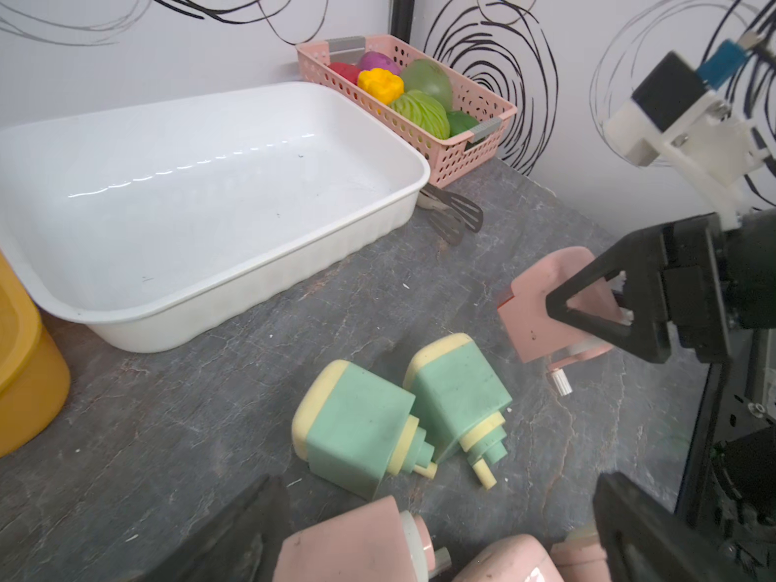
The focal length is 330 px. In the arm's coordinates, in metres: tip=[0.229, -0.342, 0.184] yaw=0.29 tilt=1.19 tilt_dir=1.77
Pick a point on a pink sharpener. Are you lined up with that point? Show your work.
Pink sharpener: pixel (347, 554)
Where the gripper would land if lowered vertically: (391, 538)
Offset right in the image ~ -0.021 m
Offset up in the image ~ -0.007 m
Image right, in the arm's axes = (cos(yaw), sin(yaw)) = (cos(0.29), sin(0.29)) = (0.958, 0.286)
Image up, in the arm's axes = (-sin(yaw), cos(yaw)) = (-0.286, 0.958)
Move = offset right * image right + offset up * image up = -0.021 * (0.958, 0.286) + (-0.007) * (-0.286, 0.958) = (-0.018, -0.013) m
Target = tip + move = (0.229, -0.342) + (-0.018, -0.013) = (0.211, -0.355) m
Distance to move = sqrt((-0.018)**2 + (-0.013)**2) = 0.022 m
Lined up (within 0.02 m)? 0.022 >= 0.02, so no
